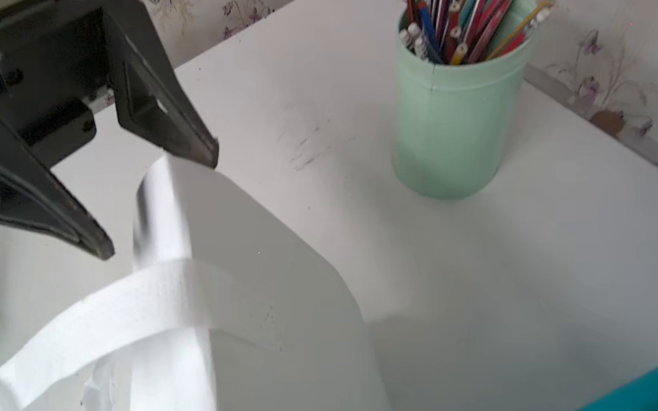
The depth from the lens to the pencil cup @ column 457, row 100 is 366 millimetres.
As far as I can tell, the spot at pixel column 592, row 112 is 536 millimetres from the camera.
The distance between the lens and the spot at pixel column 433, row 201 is 466 millimetres.
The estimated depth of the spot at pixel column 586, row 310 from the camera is 396 millimetres.
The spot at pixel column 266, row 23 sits 678 millimetres from the camera.
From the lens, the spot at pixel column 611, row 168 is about 470 millimetres away.
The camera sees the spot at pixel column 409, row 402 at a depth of 364 millimetres.
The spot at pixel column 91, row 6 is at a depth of 171 millimetres.
